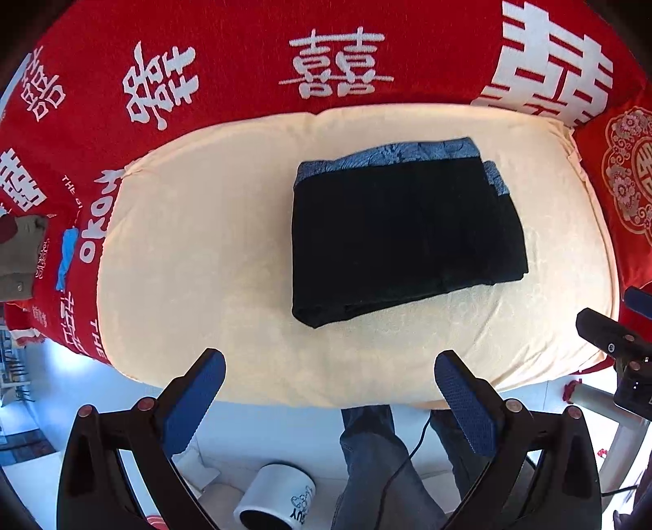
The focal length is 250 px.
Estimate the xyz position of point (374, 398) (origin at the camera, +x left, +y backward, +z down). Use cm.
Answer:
(-6.8, -33.2, 17.6)

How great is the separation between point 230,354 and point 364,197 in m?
0.292

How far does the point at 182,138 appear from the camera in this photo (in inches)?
17.10

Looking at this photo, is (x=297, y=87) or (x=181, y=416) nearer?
(x=181, y=416)

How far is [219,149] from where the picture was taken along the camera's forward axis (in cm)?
42.0

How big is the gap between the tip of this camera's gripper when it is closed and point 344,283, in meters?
0.142

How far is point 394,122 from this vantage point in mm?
375

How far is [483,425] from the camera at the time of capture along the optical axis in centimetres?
6.2

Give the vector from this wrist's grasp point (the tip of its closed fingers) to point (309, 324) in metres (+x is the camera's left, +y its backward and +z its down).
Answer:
(0.022, -0.173, 0.023)

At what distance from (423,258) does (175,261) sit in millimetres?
390

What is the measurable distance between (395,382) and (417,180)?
26.5 cm

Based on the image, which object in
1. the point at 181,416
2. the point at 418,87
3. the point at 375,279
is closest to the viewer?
the point at 181,416

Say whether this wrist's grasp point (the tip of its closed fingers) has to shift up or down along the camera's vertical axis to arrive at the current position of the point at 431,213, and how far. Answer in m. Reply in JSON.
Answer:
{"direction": "up", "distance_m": 0.107}

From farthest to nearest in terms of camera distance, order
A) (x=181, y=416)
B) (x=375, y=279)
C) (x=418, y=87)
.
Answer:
(x=418, y=87), (x=375, y=279), (x=181, y=416)

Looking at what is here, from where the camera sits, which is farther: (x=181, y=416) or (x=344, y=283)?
(x=344, y=283)

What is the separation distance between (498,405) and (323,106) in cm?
49.8

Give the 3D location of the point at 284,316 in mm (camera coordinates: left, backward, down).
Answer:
(61, -348, 55)

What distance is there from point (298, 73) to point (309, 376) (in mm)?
495

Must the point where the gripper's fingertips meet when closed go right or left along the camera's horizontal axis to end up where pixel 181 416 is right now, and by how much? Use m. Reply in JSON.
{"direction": "left", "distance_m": 0.053}

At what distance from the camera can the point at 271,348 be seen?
34.6 cm

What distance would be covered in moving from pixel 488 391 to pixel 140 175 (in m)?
0.697

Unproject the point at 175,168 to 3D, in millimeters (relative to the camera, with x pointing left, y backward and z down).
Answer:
(325, -429, -233)

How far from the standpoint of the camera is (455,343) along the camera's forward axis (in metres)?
0.300

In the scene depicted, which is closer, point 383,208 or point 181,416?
point 181,416

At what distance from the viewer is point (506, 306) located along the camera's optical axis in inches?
11.35

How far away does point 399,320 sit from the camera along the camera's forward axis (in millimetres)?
315

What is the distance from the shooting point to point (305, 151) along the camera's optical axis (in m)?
0.400
